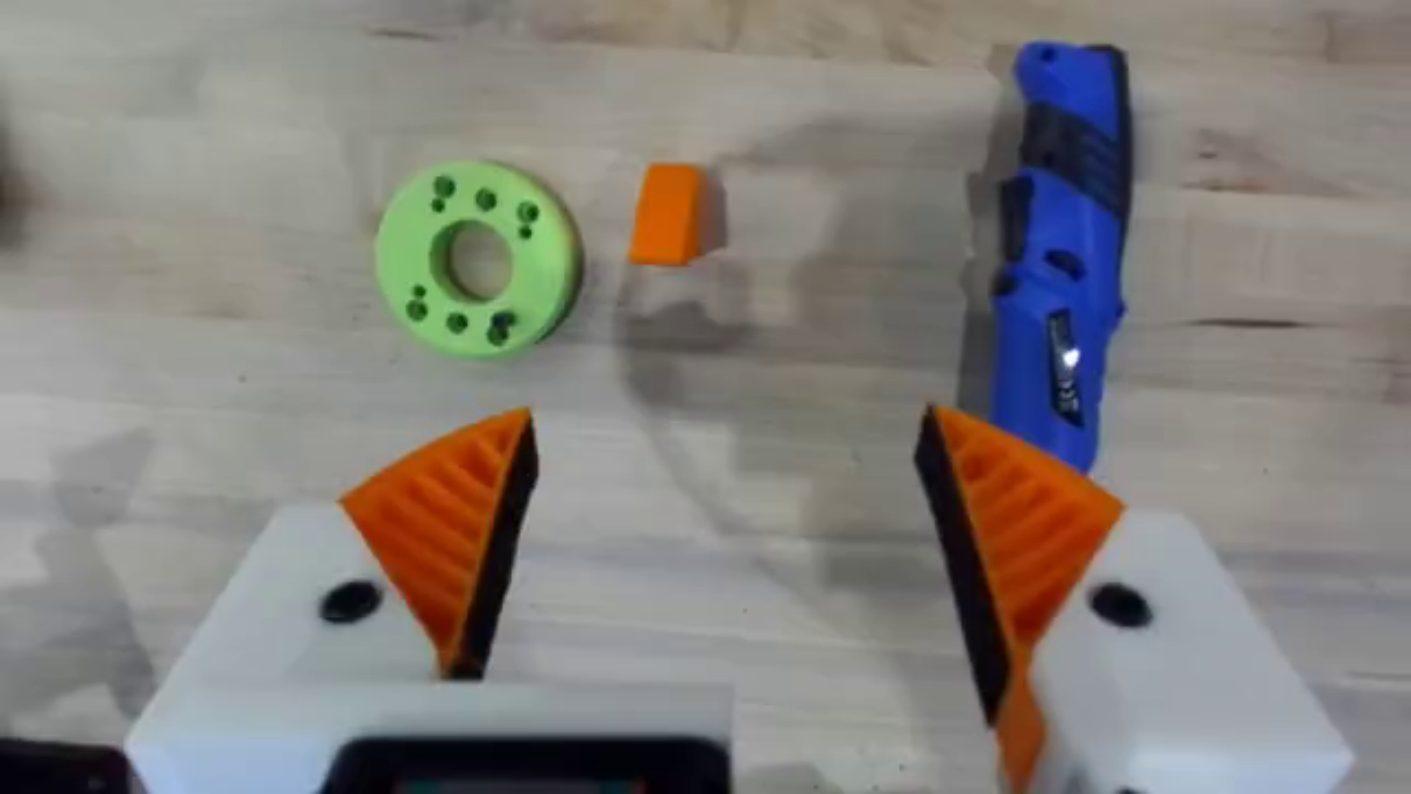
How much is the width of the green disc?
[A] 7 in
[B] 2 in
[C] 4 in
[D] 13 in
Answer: [C]
